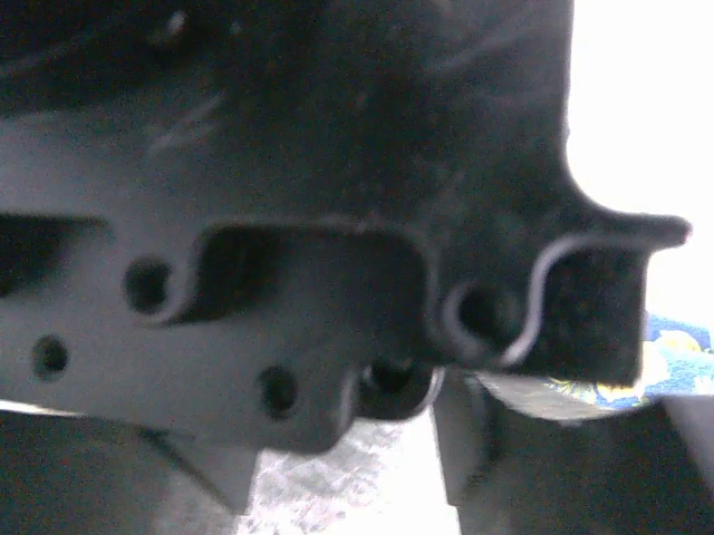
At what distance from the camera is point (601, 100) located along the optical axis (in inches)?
8.37

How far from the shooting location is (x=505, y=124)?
0.025 meters

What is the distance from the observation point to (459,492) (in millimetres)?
77

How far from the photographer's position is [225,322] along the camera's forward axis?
0.105ft

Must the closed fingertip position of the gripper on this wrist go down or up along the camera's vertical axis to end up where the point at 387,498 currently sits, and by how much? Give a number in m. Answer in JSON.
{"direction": "down", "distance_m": 0.062}

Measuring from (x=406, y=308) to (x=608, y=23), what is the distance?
10.53 inches

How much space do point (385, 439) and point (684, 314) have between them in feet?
0.471

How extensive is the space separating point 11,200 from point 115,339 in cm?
1.2

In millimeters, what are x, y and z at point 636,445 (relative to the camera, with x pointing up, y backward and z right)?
(-13, -32, 20)

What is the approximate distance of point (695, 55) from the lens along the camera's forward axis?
0.765 feet

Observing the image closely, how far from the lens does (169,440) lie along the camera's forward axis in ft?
0.205

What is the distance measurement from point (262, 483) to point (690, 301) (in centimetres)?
19.3

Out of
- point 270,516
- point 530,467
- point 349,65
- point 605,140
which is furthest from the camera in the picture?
point 605,140

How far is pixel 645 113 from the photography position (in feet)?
0.708

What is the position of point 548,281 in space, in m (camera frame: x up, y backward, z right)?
(-0.001, -0.027, 0.011)

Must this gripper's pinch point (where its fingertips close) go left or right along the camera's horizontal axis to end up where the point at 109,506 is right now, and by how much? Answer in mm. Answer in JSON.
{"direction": "left", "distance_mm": 27}

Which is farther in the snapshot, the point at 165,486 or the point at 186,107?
the point at 165,486

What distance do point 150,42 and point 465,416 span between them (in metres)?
0.066

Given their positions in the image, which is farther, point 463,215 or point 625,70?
point 625,70

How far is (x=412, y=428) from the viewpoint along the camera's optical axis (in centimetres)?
15.7

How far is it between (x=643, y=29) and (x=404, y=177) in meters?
0.278

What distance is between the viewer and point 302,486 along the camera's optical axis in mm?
145

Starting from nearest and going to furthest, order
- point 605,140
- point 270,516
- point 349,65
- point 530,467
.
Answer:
point 349,65, point 530,467, point 270,516, point 605,140

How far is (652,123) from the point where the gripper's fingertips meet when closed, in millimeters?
185

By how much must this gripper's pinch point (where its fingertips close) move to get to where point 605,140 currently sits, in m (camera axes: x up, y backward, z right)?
(0.078, -0.058, 0.119)

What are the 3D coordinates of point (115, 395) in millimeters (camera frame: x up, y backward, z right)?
(-11, -35, -20)

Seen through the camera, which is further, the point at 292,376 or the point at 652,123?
the point at 652,123
